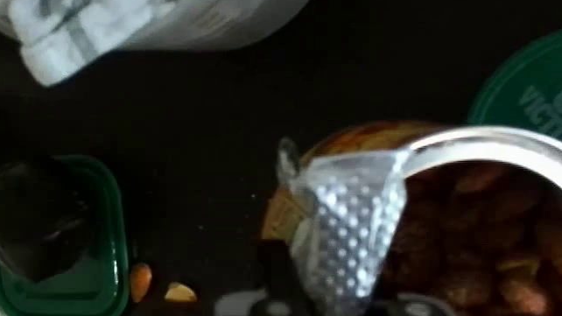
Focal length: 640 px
Q1. How far does the camera sit from the spot at (174,208)? Answer in a sentence.
A1. The spot at (174,208) sits about 31.1 cm away.

Q2. How far does the camera sit from the spot at (362,214)? Answer in a sentence.
A2. The spot at (362,214) sits about 14.6 cm away.

Q3. How far does the camera sit from the spot at (167,45)? Answer in a sentence.
A3. The spot at (167,45) sits about 20.6 cm away.

Q4. How far does the camera sit from the spot at (325,44)? Answer in a sentence.
A4. The spot at (325,44) sits about 28.8 cm away.

Q5. How far does the camera sit from the spot at (193,77)? Answer in a sentence.
A5. The spot at (193,77) sits about 30.7 cm away.

Q6. How far does the camera sit from the spot at (25,94)? Answer in a sentence.
A6. The spot at (25,94) sits about 33.6 cm away.

Q7. Distance between the spot at (25,94) and the spot at (362,214) please
Tell me briefly.
A7. 25.0 cm or so.

